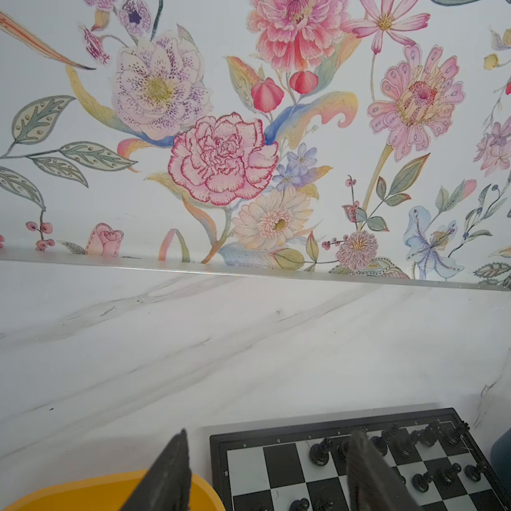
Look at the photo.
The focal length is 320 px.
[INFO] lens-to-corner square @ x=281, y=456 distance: 312 mm
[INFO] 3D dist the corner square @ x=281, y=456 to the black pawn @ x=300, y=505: 48 mm
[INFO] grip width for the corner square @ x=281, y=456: 34 mm
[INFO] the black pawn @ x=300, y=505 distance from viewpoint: 269 mm
